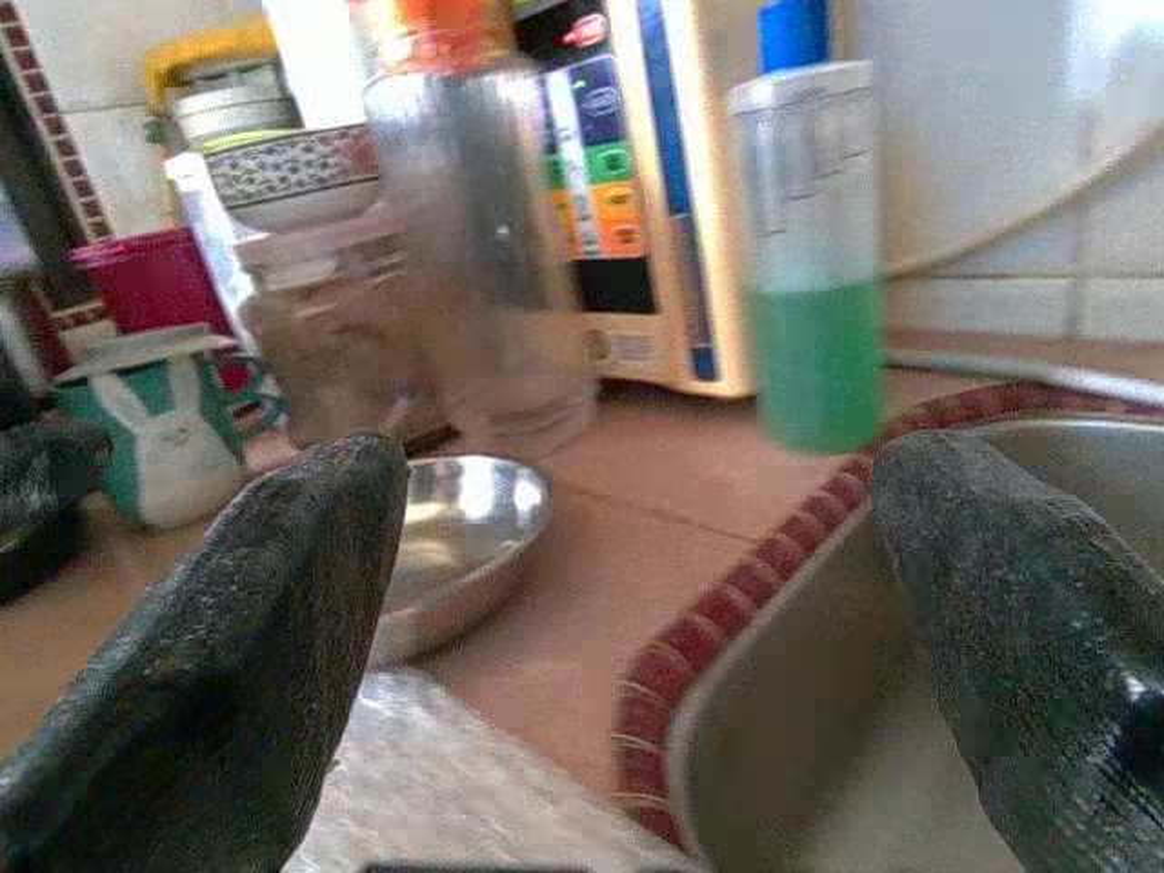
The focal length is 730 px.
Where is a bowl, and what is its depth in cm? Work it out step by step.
Location: (304, 177)
Opposite edges: (286, 136), (305, 224)
Apparent size = sqrt((305 - 286)^2 + (224 - 136)^2) = 90 px
True size: about 4.6 cm
Depth = focal length * true size / apparent size = 730 * 4.6 / 90 = 37.3 cm
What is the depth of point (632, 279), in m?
0.40
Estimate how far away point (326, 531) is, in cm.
7.4
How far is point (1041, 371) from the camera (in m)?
0.37
